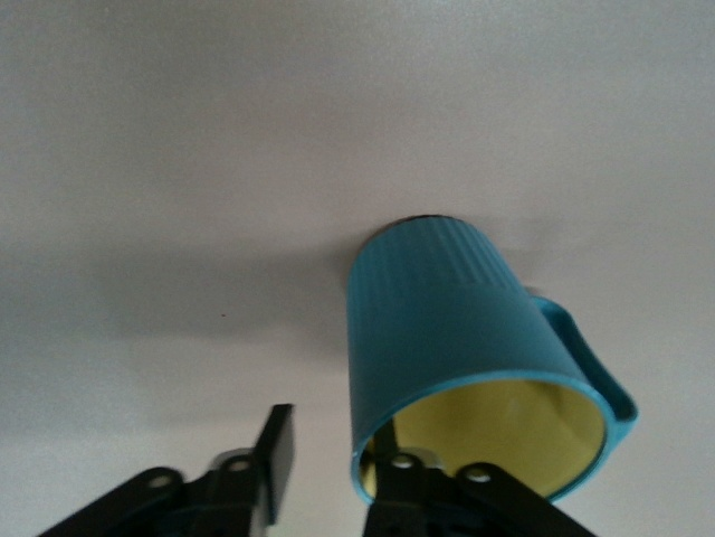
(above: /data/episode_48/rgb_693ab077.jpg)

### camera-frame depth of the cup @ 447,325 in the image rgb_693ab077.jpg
Looks like 13.0 cm.

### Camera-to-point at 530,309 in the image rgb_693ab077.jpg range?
That's 14.6 cm.

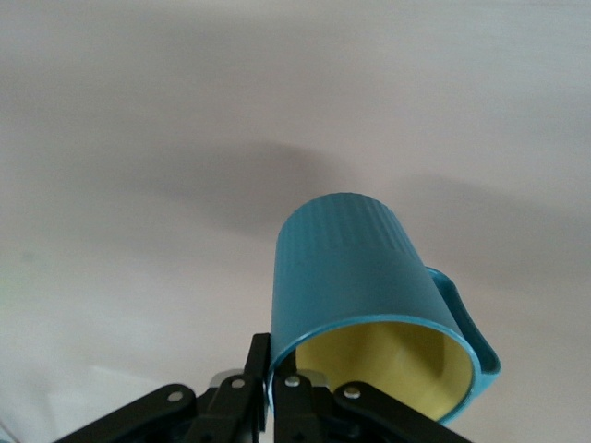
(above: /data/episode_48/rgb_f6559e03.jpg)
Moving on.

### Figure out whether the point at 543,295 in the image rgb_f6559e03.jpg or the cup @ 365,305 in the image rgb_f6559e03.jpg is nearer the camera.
That's the cup @ 365,305 in the image rgb_f6559e03.jpg.

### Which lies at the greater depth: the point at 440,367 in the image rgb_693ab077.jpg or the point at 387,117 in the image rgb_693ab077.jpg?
That's the point at 387,117 in the image rgb_693ab077.jpg.

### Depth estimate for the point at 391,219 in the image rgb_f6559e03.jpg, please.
Maybe 18.6 cm.

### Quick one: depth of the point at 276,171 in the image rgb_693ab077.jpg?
The depth is 17.8 cm.

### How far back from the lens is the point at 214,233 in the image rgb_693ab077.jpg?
I'd estimate 19.2 cm.

